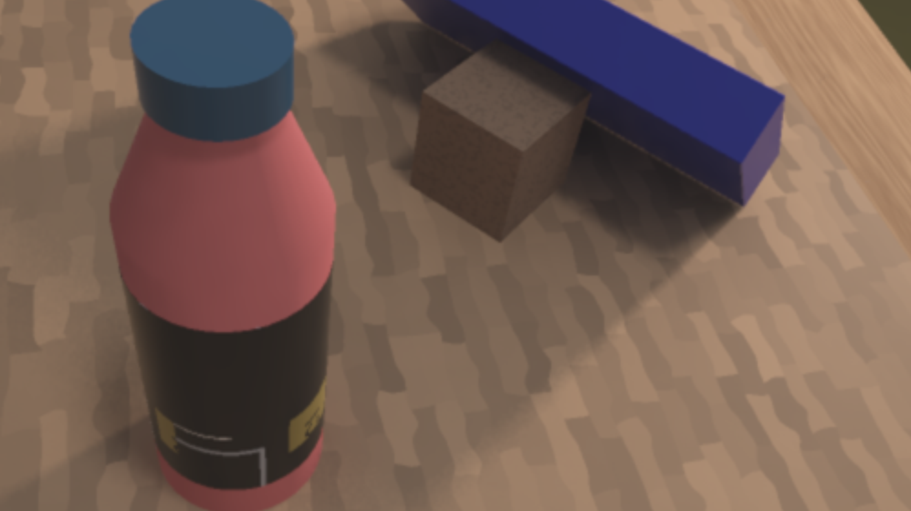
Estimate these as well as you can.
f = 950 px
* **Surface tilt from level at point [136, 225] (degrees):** 68
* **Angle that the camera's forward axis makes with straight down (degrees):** 43
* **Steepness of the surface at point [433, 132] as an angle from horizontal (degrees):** 90
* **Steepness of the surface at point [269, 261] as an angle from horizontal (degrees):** 69
